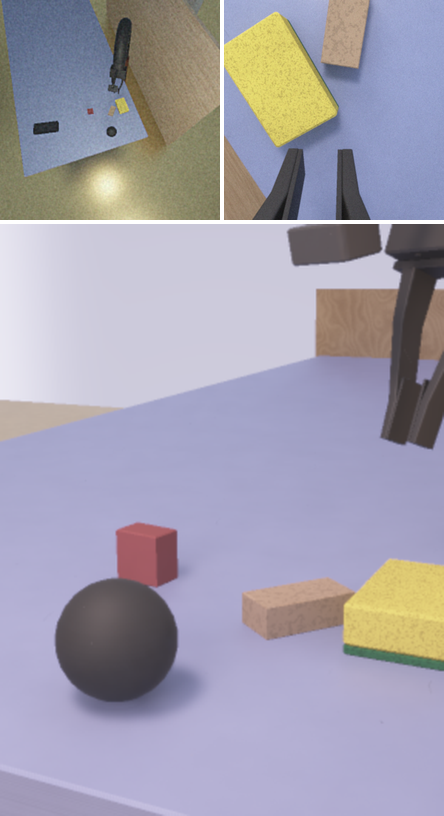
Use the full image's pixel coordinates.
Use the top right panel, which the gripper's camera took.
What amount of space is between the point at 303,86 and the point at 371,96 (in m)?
0.07

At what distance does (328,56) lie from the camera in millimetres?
202

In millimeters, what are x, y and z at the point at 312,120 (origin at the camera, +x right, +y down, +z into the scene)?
(-18, 9, 203)

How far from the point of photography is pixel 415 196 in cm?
24.4

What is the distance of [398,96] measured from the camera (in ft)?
0.74

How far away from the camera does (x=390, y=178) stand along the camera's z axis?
243 mm

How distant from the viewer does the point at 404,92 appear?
0.23m

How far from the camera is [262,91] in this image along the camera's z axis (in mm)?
201

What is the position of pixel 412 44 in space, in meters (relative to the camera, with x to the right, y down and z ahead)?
(0.073, -0.061, 0.216)

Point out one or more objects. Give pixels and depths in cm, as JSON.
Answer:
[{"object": "box", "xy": [344, 32], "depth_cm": 19.7}, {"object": "sponge", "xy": [278, 79], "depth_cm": 19.8}]

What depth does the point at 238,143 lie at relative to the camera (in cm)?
24.8

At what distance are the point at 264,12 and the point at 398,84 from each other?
14.4 centimetres

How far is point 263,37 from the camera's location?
193 millimetres

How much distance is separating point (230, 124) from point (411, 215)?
21.3 cm

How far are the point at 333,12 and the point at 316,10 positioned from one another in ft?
0.10
